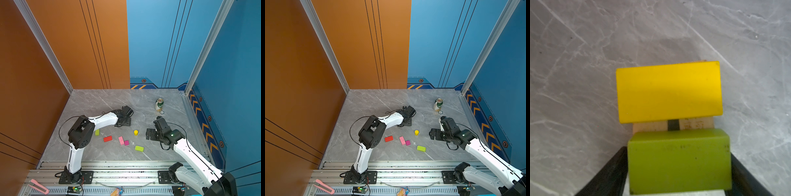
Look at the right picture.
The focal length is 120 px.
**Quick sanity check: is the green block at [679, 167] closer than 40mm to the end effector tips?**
yes

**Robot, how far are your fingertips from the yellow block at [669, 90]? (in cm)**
5.1

